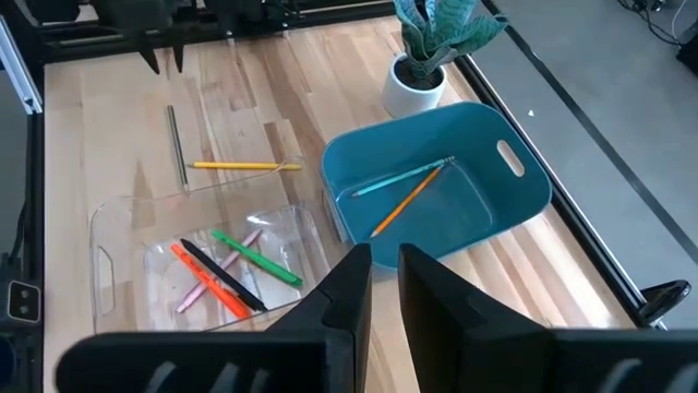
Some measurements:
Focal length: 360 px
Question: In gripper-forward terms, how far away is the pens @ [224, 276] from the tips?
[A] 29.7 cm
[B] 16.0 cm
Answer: A

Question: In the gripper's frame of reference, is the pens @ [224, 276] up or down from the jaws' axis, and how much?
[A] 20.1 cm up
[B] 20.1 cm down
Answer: B

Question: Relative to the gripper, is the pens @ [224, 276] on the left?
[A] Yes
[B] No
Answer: A

